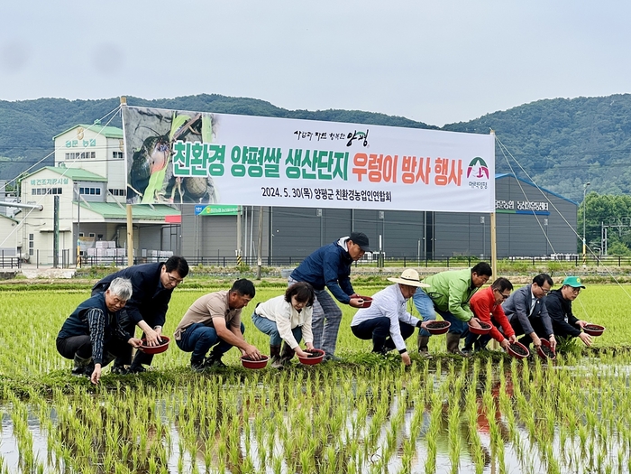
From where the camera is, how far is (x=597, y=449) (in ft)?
15.1

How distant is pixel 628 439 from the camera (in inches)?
181

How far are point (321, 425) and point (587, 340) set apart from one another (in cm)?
416

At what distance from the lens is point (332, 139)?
14.7 metres

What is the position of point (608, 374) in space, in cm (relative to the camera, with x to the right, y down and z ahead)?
(262, 123, 740)

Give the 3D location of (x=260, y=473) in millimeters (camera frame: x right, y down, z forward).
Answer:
(-266, 1134, 3959)

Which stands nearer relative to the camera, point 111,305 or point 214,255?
point 111,305

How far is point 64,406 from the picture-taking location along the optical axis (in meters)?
5.41

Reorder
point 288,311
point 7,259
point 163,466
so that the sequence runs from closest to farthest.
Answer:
point 163,466 → point 288,311 → point 7,259

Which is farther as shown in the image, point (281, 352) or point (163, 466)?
point (281, 352)

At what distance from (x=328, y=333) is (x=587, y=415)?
3.03 meters

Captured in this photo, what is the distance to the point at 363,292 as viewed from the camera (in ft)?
66.8

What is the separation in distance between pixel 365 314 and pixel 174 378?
2.09m

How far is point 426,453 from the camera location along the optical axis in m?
4.52

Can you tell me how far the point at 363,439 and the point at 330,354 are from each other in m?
2.94

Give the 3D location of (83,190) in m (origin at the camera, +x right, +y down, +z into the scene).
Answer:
(-14.57, -2.89, 51.78)

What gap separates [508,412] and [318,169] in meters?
9.53

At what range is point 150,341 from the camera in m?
6.16

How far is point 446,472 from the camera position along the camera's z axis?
4.11 m

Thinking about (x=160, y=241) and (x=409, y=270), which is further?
(x=160, y=241)

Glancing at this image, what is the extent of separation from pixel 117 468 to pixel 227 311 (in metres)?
2.75

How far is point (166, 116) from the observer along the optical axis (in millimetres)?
13789

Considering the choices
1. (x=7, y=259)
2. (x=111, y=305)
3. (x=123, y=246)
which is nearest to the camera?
(x=111, y=305)
